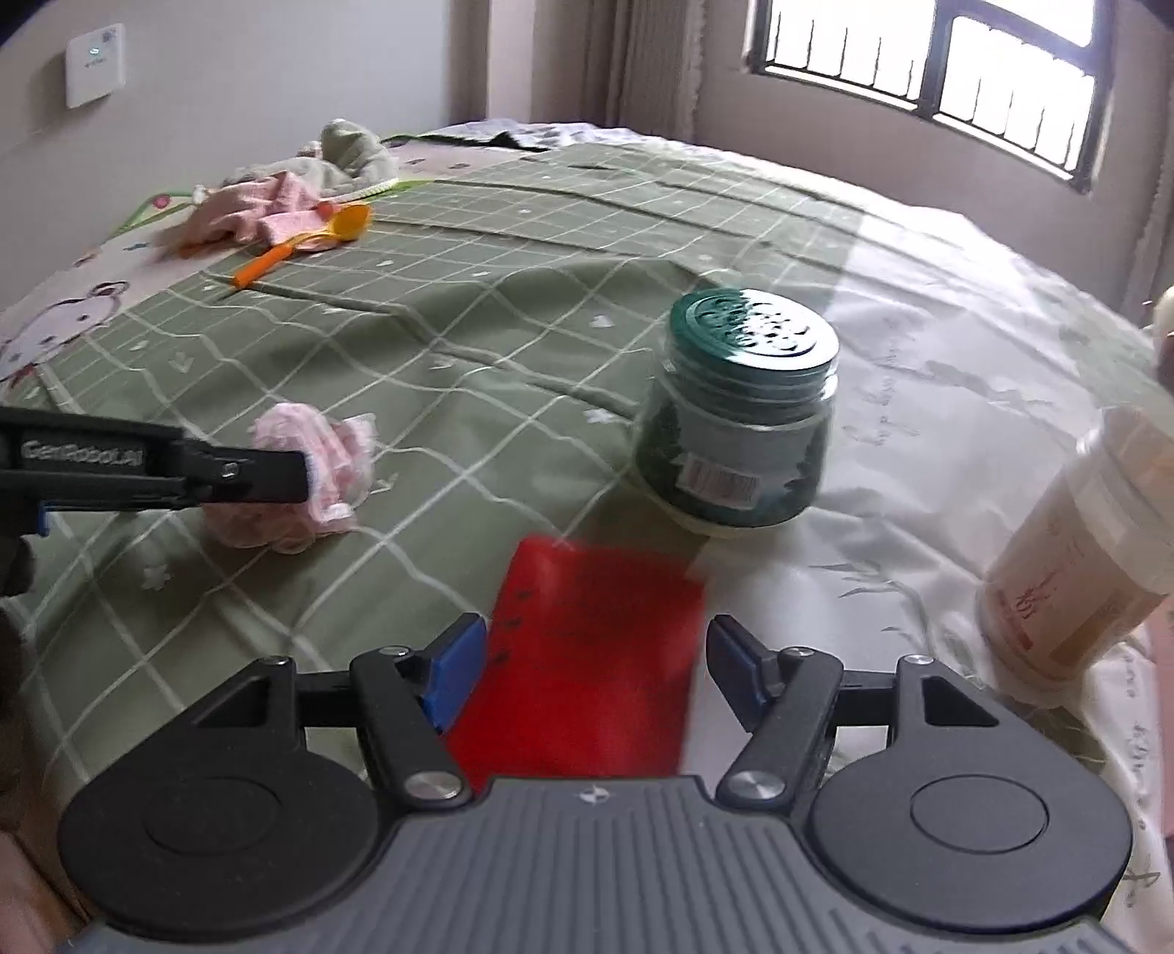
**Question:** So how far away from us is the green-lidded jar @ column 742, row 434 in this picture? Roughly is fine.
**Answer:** Close to 7 in.

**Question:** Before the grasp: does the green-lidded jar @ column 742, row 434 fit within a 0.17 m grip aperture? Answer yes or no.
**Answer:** Yes

